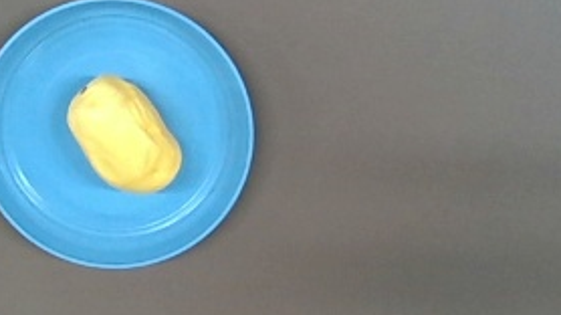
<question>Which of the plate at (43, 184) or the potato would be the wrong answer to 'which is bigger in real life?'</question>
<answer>the potato</answer>
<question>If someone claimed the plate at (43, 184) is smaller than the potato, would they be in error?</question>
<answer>yes</answer>
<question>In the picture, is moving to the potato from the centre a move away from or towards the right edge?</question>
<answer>away from</answer>
